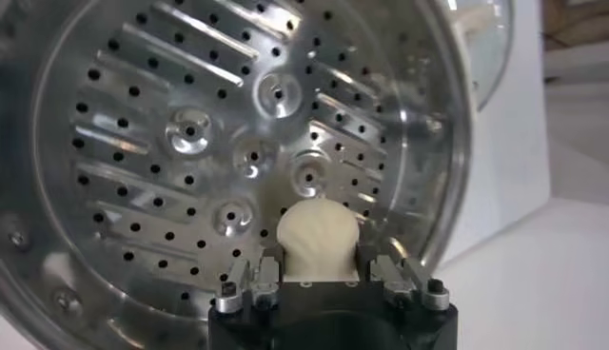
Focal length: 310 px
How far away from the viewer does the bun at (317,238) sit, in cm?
about 22.9 cm
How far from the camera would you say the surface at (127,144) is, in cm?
about 21.4 cm
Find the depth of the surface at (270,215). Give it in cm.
about 26.3 cm
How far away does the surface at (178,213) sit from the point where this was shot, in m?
about 0.236 m
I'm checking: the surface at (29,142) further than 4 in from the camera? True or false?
true
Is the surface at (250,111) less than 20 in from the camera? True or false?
true
